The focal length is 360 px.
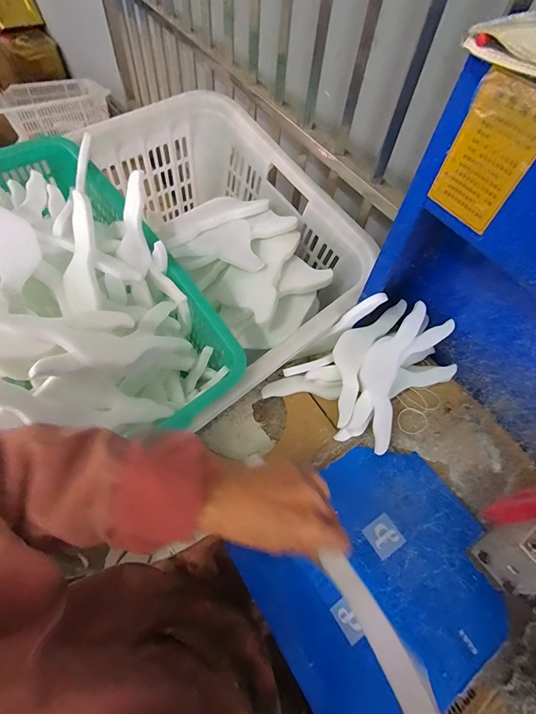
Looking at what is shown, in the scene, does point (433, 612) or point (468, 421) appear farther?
point (468, 421)

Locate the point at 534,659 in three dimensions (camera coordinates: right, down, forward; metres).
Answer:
(0.339, 0.385, 0.456)

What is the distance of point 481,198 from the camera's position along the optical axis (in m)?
0.373

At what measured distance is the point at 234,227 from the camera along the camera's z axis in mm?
737

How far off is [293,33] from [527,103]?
535 millimetres

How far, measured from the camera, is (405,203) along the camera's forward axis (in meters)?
0.449

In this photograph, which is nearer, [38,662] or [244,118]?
[38,662]

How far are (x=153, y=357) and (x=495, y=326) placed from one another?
52.1 centimetres

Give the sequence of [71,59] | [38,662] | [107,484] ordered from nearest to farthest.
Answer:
1. [38,662]
2. [107,484]
3. [71,59]

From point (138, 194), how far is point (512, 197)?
465 mm

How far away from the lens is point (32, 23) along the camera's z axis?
1719 millimetres

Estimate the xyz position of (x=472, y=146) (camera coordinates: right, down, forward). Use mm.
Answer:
(206, -212, 356)

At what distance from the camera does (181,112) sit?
0.728 metres

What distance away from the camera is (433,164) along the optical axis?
0.398m

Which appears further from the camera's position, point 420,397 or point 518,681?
point 420,397

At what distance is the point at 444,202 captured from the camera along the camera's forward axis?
1.334 feet

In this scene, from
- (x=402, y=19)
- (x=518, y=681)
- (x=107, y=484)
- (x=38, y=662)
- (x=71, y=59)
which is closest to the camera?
(x=38, y=662)

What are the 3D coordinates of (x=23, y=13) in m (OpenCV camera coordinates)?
(-1.145, -1.609, 1.657)

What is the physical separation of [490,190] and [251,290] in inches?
16.97

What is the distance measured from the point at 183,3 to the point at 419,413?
1082mm

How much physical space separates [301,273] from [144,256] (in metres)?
0.308

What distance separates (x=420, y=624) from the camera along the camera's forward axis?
46.6 cm

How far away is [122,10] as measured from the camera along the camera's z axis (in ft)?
3.577
